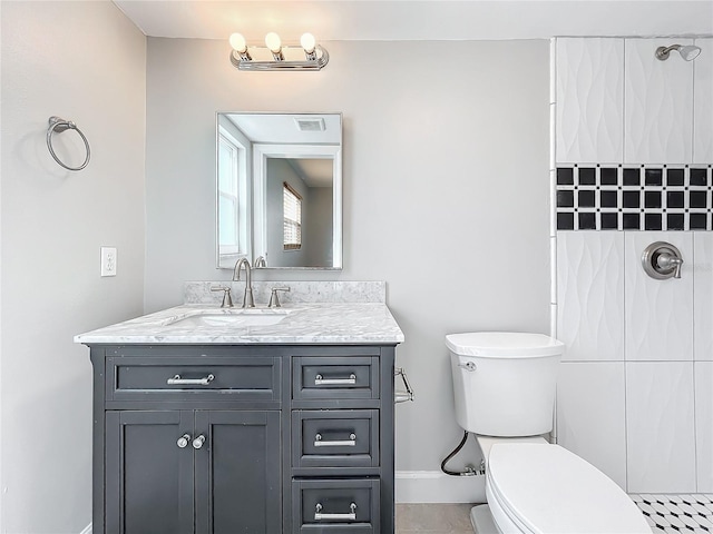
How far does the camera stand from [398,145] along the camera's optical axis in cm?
195

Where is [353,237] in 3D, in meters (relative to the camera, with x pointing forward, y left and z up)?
(1.97, 0.01, 0.14)

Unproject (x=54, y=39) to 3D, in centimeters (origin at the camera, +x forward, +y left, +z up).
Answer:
(138, 98, 74)

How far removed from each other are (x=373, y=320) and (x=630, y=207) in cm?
133

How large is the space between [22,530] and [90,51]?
5.31 ft

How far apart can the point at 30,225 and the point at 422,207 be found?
1463 millimetres

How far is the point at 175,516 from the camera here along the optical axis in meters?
1.27

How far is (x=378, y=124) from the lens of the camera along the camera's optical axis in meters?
1.95

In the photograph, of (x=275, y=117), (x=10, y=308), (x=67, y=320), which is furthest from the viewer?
(x=275, y=117)

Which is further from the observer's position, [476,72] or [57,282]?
[476,72]

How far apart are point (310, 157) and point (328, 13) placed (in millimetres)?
579

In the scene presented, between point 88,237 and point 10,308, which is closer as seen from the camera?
point 10,308

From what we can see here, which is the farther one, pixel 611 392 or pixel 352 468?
pixel 611 392

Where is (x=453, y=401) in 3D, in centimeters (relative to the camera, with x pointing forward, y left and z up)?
(190, -44, -60)

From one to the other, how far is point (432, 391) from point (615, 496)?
0.86 metres

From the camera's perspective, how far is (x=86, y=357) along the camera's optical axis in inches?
62.2

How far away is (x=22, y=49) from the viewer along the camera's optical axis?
1.26m

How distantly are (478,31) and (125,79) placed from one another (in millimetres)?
1535

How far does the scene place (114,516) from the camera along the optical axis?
1.26 metres

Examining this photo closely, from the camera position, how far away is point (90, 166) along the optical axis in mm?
1570

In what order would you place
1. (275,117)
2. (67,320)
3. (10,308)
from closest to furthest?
(10,308) → (67,320) → (275,117)

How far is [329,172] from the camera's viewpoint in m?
1.93

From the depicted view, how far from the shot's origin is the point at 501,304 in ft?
6.45
